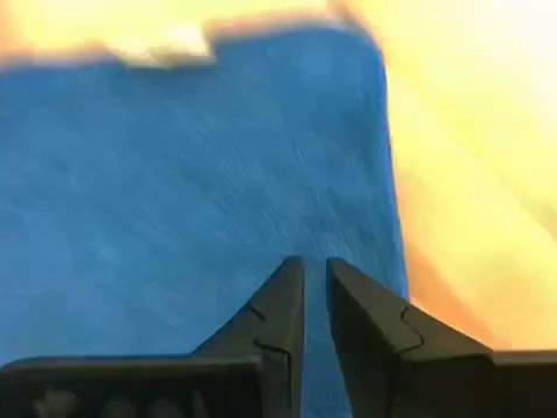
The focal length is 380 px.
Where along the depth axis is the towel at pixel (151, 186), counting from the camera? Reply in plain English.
About 137 mm.
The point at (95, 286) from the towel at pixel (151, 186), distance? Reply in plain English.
Best guess: 42 mm.
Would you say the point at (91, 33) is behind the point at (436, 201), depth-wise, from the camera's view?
yep
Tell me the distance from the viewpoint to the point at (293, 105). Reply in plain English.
128 mm from the camera.
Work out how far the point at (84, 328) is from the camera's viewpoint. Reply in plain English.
About 138 mm from the camera.
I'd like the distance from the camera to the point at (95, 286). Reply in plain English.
It's 139 mm away.
